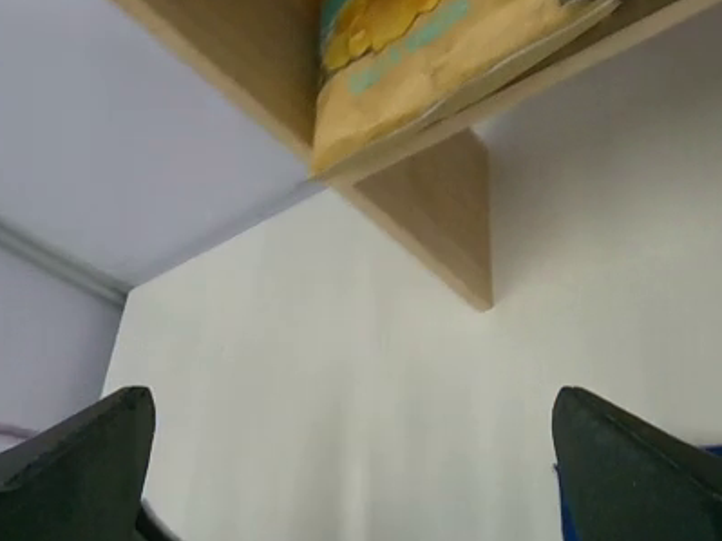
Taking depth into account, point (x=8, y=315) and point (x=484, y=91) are 0.832 m apart.
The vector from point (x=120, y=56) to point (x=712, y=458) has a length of 0.787 m.
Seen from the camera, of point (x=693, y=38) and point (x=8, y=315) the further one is point (x=8, y=315).
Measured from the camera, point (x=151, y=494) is 0.828 m away.
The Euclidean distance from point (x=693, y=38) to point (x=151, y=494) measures 0.748 m.
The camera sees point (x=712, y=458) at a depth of 0.099 m.
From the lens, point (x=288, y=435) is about 0.725 m away.
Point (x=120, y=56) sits 0.775 m from the camera.
